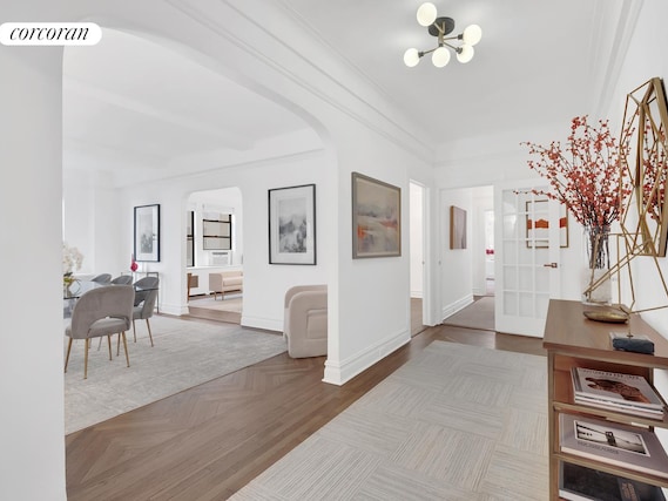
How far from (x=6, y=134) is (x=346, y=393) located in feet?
8.54

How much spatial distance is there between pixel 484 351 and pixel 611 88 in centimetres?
280

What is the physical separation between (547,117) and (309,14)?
3309mm

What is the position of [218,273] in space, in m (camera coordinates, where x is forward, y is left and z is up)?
(8.71, 2.90, -0.60)

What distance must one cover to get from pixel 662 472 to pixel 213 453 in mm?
2110

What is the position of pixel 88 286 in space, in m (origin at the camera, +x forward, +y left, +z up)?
(4.56, 3.19, -0.48)

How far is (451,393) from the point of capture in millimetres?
2774

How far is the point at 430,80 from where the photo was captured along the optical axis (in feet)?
10.7

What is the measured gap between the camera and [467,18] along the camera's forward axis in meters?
2.36

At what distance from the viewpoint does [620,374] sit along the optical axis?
1.32 meters

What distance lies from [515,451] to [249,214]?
4.53 m

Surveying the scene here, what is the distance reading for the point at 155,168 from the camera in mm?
6570

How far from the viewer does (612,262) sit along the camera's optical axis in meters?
2.02

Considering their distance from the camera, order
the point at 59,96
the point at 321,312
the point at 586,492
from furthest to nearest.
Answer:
the point at 321,312
the point at 59,96
the point at 586,492

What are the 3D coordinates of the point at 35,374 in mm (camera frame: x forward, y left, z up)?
(1302, 1098, -461)

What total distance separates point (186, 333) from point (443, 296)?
400cm

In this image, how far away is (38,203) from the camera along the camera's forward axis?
130 cm

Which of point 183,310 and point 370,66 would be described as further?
point 183,310

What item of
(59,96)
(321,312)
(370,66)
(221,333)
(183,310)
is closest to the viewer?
(59,96)

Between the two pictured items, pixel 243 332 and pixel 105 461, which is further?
pixel 243 332

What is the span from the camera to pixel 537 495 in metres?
1.60

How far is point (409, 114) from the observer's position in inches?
160

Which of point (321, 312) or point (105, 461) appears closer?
point (105, 461)
